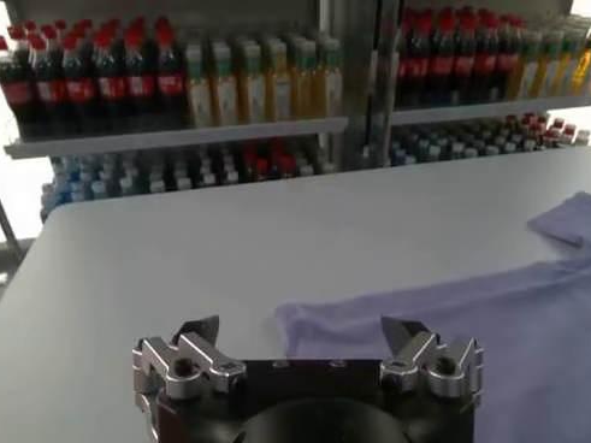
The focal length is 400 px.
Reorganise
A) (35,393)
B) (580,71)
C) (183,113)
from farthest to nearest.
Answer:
(580,71), (183,113), (35,393)

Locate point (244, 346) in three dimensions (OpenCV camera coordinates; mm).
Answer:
(-43, 104, 329)

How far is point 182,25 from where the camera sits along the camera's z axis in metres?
1.216

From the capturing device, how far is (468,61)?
116.5cm

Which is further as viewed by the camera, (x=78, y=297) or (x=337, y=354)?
(x=78, y=297)

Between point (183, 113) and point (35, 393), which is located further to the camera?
point (183, 113)

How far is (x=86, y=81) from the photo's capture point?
36.62 inches

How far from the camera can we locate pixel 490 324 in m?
0.356

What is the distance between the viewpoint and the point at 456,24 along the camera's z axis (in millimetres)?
1163

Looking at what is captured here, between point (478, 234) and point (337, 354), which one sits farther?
point (478, 234)

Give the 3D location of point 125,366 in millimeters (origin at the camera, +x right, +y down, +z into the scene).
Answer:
(-136, 116, 308)

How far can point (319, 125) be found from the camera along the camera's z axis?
1111 millimetres

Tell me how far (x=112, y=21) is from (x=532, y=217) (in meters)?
1.138

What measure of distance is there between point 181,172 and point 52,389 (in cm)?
93.5

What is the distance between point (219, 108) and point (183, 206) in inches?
23.12

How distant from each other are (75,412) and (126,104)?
877 millimetres

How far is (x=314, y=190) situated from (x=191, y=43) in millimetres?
705

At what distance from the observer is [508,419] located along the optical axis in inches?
10.94

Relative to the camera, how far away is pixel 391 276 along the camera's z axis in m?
0.413

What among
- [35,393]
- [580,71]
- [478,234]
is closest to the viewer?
[35,393]

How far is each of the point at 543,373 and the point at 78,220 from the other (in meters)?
0.519

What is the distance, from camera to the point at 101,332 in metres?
0.338

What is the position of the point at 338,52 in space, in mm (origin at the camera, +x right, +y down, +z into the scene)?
(114, -449, 1067)
